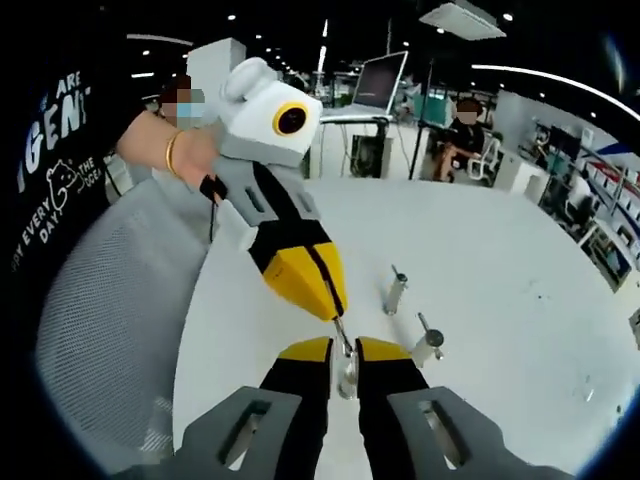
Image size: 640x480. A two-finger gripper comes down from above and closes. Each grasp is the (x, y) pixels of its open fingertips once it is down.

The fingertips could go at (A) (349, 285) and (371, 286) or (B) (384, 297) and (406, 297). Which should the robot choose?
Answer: B

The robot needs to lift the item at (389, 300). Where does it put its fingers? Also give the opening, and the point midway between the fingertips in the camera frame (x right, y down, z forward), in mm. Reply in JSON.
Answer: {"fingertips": [[379, 293], [410, 295]], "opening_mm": 38, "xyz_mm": [70, 58, 230]}

